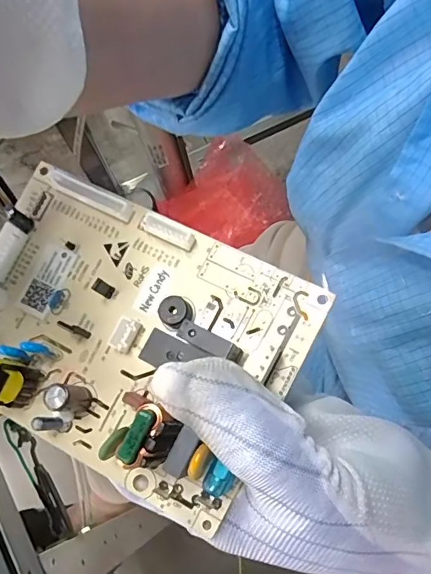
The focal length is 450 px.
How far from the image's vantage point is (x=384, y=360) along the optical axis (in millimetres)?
223

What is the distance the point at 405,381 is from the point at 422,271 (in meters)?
0.06

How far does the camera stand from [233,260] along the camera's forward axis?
0.18 m

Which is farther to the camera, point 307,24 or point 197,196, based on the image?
point 197,196

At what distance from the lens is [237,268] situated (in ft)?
0.59

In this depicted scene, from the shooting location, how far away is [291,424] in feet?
0.45

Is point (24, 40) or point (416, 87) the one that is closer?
point (24, 40)

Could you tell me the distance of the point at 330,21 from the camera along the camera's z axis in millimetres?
255

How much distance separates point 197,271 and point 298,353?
5.2 centimetres

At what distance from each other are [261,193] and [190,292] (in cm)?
43.1

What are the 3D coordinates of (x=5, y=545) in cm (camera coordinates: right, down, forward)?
(-13.1, 16.4, 27.7)

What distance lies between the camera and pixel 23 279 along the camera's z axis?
0.20 metres

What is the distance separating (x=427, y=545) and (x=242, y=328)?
0.336 feet

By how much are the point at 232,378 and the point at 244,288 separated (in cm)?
4.7

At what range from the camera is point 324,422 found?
17.4cm

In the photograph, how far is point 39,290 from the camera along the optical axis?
196mm

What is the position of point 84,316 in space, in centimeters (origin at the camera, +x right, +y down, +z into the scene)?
(-5.2, 1.4, 18.8)

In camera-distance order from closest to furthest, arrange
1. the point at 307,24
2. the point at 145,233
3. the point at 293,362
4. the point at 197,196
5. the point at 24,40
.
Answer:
the point at 24,40 < the point at 293,362 < the point at 145,233 < the point at 307,24 < the point at 197,196

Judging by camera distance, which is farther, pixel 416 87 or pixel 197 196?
pixel 197 196

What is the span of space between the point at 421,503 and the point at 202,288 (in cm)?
11.7

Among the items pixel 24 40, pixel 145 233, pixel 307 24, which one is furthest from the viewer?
pixel 307 24

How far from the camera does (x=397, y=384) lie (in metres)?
0.22

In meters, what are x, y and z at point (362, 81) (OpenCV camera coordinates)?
(0.070, -0.095, 0.223)
